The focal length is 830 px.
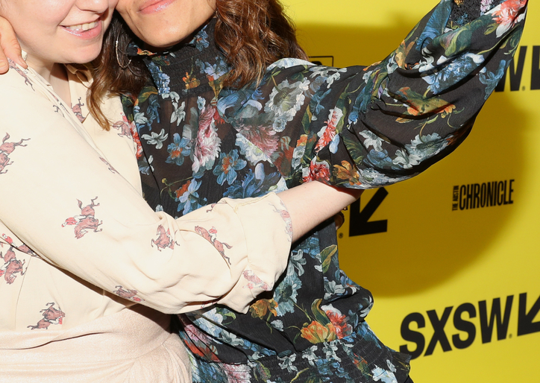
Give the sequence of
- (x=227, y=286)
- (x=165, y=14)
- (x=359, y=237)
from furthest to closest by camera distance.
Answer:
(x=359, y=237)
(x=165, y=14)
(x=227, y=286)

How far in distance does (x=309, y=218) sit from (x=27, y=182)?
1.20 ft

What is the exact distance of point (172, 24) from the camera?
1253 mm

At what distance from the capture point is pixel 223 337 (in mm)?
1238

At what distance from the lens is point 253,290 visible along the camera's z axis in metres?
1.05

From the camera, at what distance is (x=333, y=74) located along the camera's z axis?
116cm

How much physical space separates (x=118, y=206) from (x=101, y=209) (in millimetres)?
21

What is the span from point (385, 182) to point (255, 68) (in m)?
0.29

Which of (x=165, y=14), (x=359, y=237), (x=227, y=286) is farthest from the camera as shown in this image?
(x=359, y=237)

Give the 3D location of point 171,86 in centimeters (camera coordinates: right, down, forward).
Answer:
(-16, -17, 131)

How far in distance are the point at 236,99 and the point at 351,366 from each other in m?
0.43

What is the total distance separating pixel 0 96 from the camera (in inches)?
40.8

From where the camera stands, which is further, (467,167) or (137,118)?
(467,167)

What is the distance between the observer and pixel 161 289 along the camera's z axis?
3.34 feet

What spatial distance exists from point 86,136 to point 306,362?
46 centimetres

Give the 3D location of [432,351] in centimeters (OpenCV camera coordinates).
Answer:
(44, 43, 228)

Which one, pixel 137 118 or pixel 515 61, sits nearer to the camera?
pixel 137 118

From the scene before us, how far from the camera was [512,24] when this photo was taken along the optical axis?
907 mm

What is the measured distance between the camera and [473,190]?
2.26 metres

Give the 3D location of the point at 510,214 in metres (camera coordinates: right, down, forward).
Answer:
(0.67, 0.06, 2.33)

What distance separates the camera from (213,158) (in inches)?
48.2

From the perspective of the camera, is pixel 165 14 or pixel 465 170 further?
pixel 465 170
